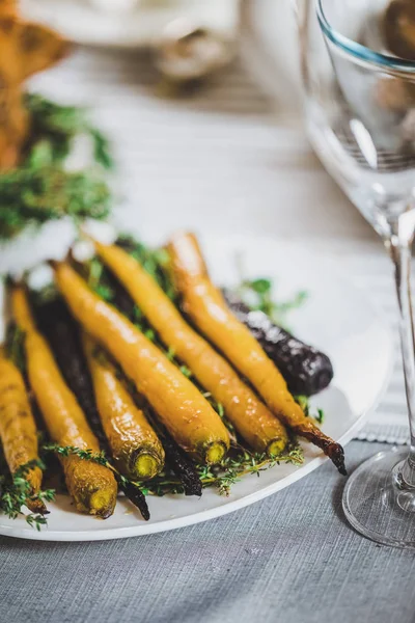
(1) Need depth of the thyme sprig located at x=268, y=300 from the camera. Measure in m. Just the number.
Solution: 0.660
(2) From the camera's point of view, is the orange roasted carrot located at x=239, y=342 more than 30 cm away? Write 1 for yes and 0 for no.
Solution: 1
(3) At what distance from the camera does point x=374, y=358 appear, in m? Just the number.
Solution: 0.599
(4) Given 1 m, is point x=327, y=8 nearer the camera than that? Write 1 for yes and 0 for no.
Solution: 1
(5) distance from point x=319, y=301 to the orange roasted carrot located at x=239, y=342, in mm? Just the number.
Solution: 72
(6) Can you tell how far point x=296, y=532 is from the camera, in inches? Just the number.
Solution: 21.1
